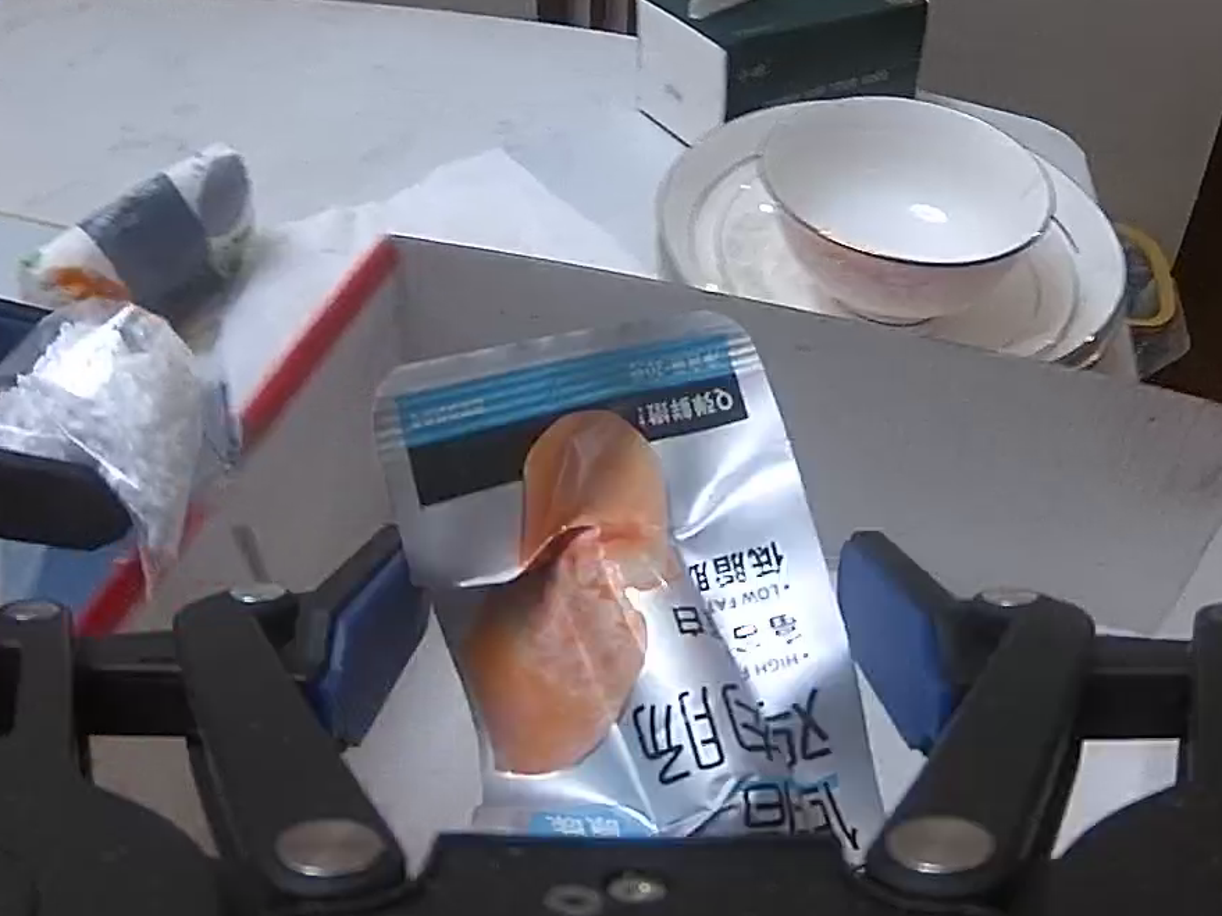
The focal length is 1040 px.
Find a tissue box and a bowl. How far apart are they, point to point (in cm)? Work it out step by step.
Tissue box: at (836, 38), depth ≈ 54.4 cm
Bowl: at (905, 202), depth ≈ 42.0 cm
Gap across the image ≈ 10.3 cm
Depth gap = 54.4 - 42.0 = 12.4 cm
Total distance = √(gap across the image² + depth gap²) = √(10.3² + 12.4²) = 16.1 cm
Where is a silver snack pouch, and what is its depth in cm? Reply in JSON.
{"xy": [595, 496], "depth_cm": 15.0}
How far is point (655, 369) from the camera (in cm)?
16.4
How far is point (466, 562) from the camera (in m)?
0.14
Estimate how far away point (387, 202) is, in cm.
52.9
